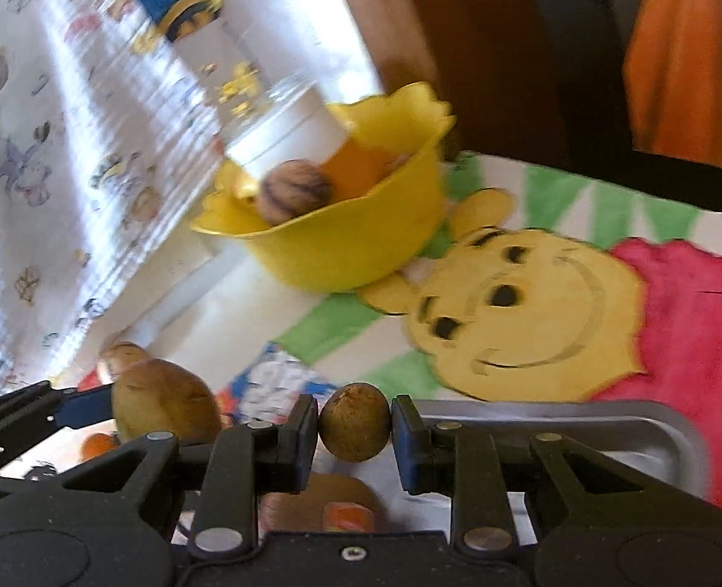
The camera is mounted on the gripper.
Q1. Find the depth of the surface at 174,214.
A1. It's 15.5in away.

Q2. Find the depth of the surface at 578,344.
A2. It's 10.0in away.

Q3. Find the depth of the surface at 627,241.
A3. It's 11.2in away.

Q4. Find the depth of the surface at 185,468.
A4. It's 3.3in away.

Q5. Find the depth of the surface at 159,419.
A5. It's 7.2in away.

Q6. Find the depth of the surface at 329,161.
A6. It's 12.1in away.

